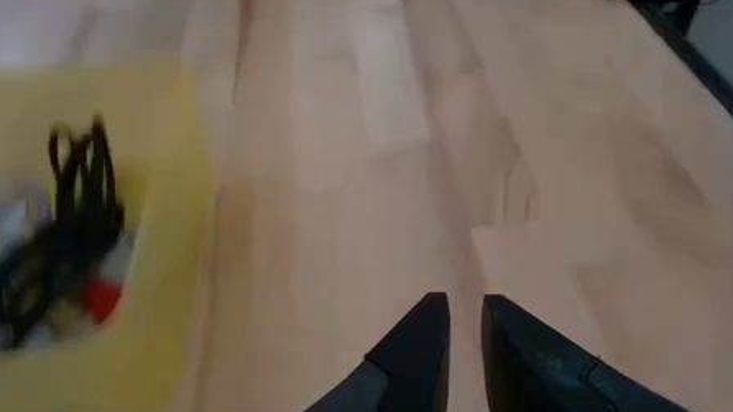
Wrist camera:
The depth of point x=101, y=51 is 459 mm.
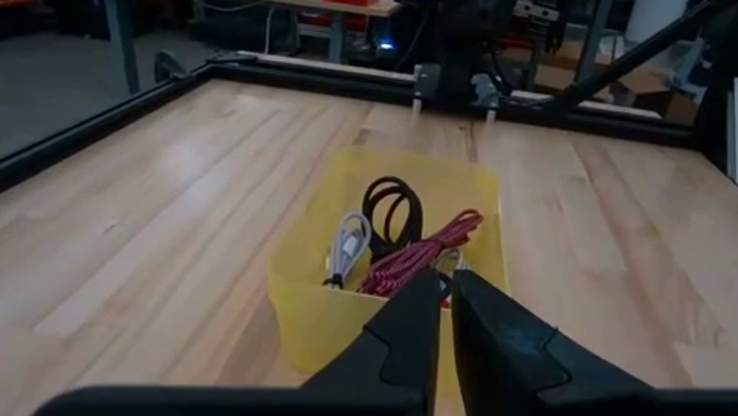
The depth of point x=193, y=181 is 469 mm.
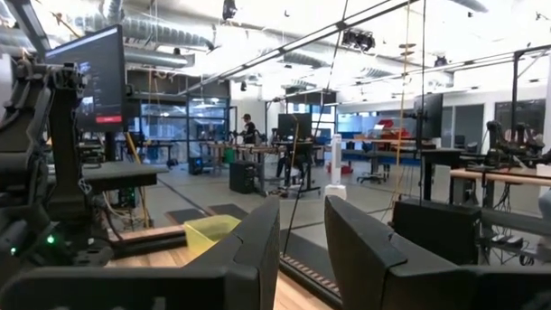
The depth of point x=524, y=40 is 4289 mm.
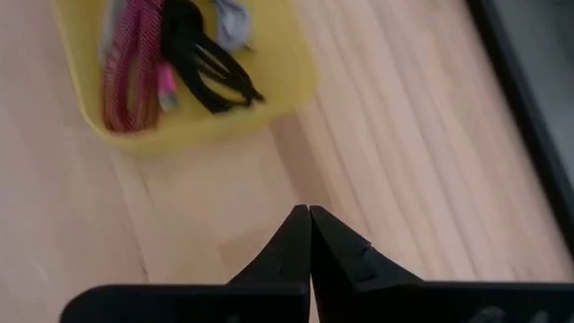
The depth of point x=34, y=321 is 171 mm.
